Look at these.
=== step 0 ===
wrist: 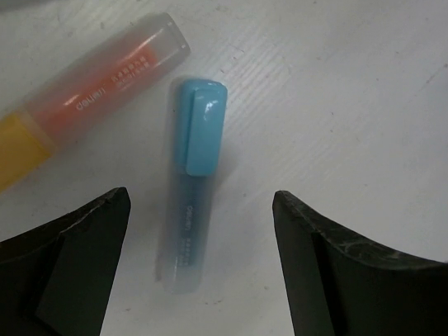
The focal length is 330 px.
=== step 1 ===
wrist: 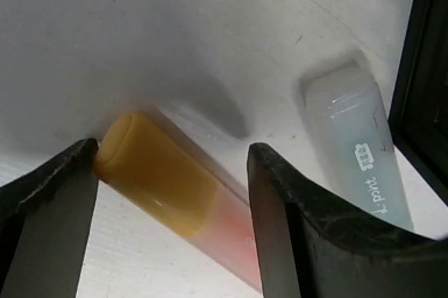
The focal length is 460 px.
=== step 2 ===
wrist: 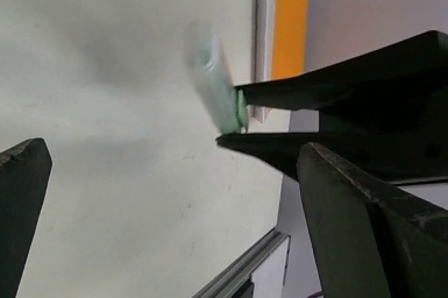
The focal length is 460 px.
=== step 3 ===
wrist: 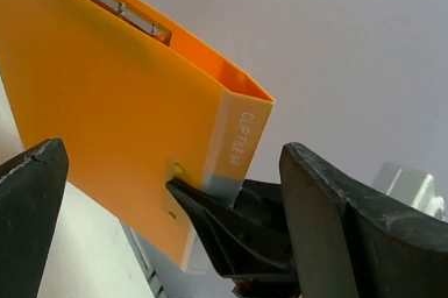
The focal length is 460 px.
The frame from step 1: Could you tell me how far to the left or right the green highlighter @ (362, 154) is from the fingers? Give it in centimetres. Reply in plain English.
To be in line with the green highlighter @ (362, 154), the fingertips should slide 6.3 cm to the right.

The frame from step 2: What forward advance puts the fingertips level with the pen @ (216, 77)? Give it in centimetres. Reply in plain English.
The pen @ (216, 77) lies ahead of the gripper tips, along the gripper axis, by 7.0 cm.

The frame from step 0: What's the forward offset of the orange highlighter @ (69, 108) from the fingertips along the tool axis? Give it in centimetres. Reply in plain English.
The fingertips would draw level with the orange highlighter @ (69, 108) after a forward move of 2.0 cm.

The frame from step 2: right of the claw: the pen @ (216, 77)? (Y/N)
Y.

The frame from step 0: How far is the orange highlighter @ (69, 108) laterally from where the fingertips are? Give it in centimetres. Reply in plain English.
Compared with the fingertips, the orange highlighter @ (69, 108) sits off to the side by 5.4 cm to the left.

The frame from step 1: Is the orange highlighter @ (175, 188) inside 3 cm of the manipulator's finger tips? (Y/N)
Y.

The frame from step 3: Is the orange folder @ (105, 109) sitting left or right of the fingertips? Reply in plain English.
Relative to the end effector, the orange folder @ (105, 109) falls on the left.

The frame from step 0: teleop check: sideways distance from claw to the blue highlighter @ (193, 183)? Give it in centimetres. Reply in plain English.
The lateral move that lines the hand up with the blue highlighter @ (193, 183) is 0.4 cm to the left.

